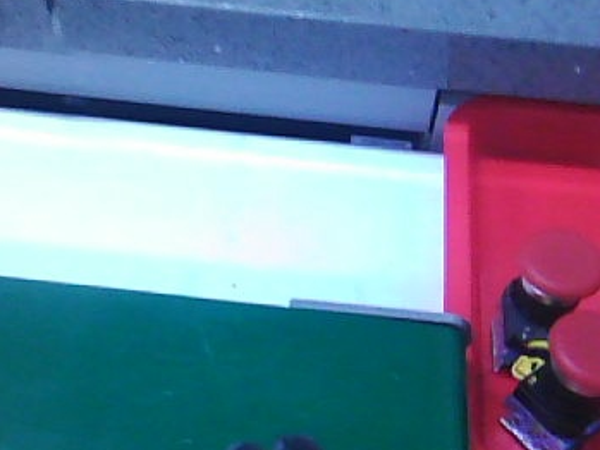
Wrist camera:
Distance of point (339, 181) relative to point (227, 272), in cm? roughly 10 cm
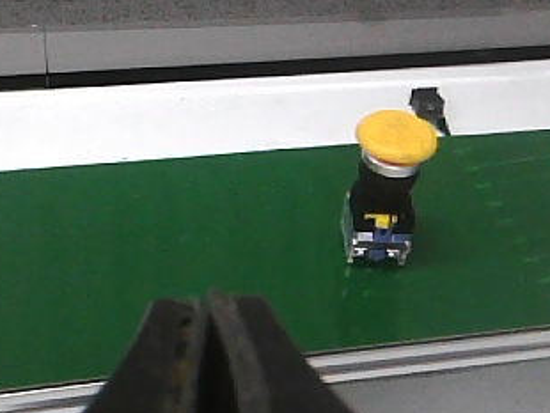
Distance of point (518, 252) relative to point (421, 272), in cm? roughly 6 cm
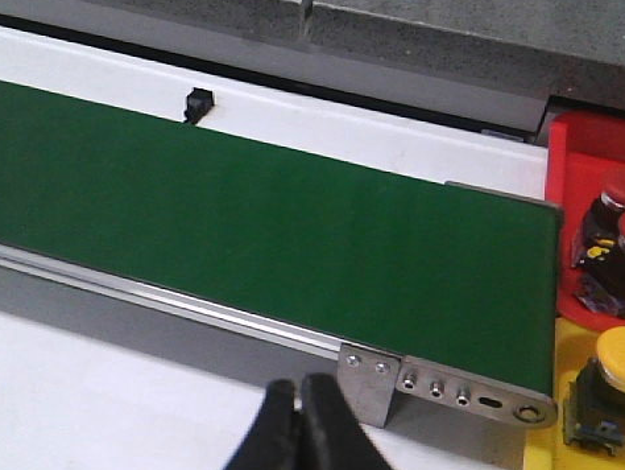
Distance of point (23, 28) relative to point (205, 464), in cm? roughly 55 cm
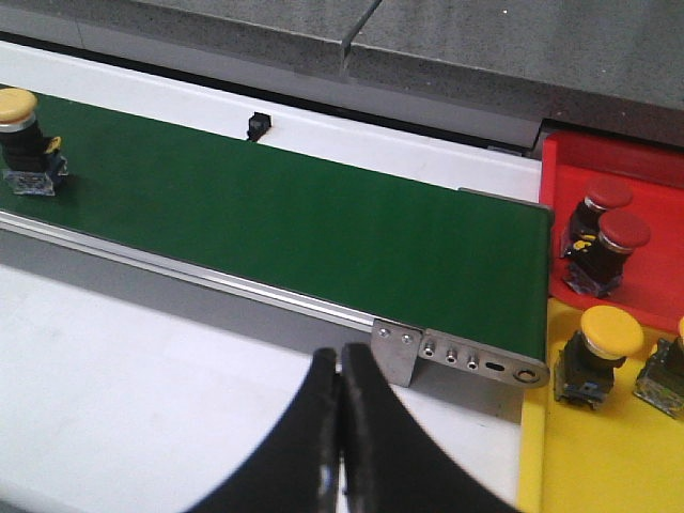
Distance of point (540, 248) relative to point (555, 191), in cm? roughly 18 cm
